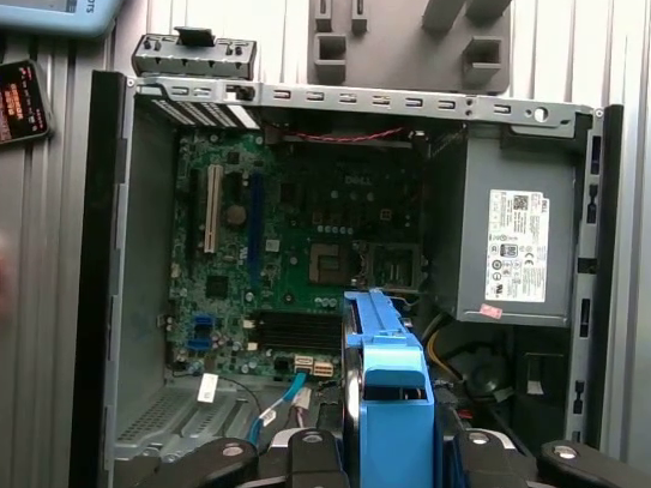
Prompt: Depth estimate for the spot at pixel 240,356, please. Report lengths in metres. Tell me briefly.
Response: The camera is separated from the spot at pixel 240,356 by 0.481 m.

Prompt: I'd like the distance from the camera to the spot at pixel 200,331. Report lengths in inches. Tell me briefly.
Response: The z-distance from the camera to the spot at pixel 200,331 is 18.9 in.

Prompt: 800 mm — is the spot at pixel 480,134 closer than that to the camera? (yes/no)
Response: Yes

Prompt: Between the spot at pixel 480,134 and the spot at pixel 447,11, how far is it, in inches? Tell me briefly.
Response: Between the spot at pixel 447,11 and the spot at pixel 480,134, the distance is 7.2 in.

